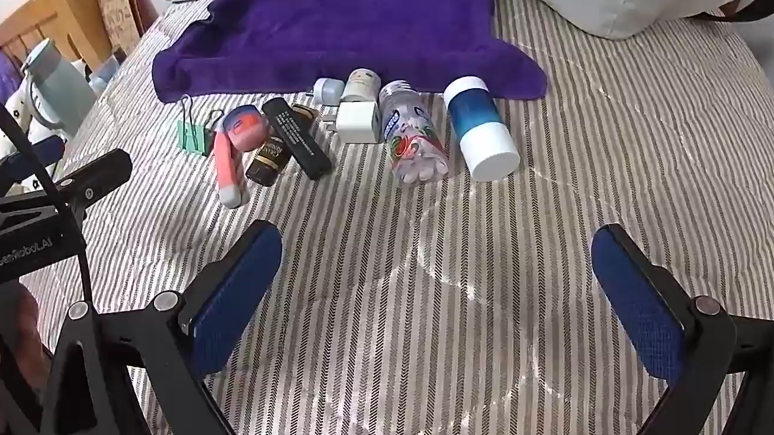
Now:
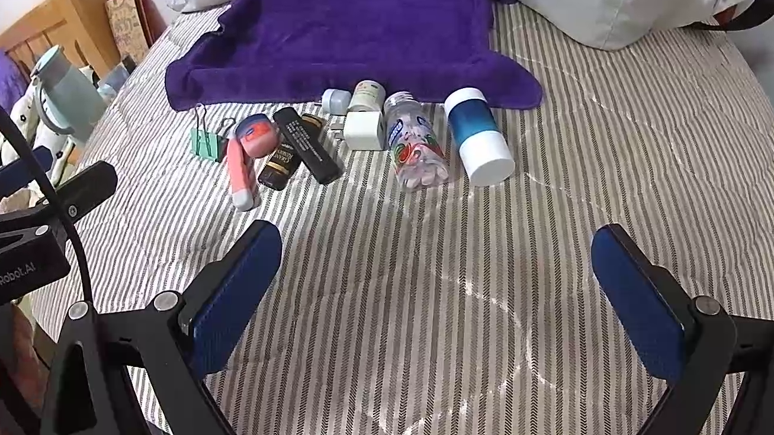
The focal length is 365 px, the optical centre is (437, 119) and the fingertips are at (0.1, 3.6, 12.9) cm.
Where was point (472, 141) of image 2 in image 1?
[474, 134]
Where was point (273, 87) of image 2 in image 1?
[264, 77]
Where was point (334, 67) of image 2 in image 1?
[327, 56]
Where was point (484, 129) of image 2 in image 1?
[486, 121]
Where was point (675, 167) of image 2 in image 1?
[686, 162]
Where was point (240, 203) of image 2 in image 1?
[227, 200]
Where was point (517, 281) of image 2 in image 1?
[523, 285]
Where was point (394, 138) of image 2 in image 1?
[390, 130]
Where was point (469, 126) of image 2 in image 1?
[470, 118]
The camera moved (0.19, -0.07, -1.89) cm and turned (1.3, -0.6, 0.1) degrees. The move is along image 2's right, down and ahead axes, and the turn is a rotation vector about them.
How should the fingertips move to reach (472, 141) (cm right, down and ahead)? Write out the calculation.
In image 1: (474, 134)
Lens distortion: small
Without the rotation = (474, 134) rotated by (-1.3, 0.6, -0.1) degrees = (478, 142)
Shift in x = 478 − 472 = 6 px, too small to triangulate
Depth ≈ 26.4 cm
Right of the camera = (x − centre x) × depth ÷ focal length = (472 − 437) × 26.4 ÷ 365 = 2.5 cm
Down from the camera = (y − centre y) × depth ÷ focal length = (141 − 119) × 26.4 ÷ 365 = 1.6 cm
Offset = (right, down, depth) − fingertips = (2.5, 1.6, 26.4) − (0.1, 3.6, 12.9) = (2.4, -2.0, 13.5) cm
Between the fingers? no
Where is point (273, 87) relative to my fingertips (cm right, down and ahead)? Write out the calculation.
In image 1: (264, 77)
Lens distortion: too large to triangulate
Depth ≈ 33.2 cm
Right of the camera ≈ -16.1 cm
Down from the camera ≈ -3.2 cm
Offset = (right, down, depth) − fingertips = (-16.1, -3.2, 33.2) − (0.1, 3.6, 12.9) = (-16.2, -6.8, 20.3) cm
Between the fingers? no
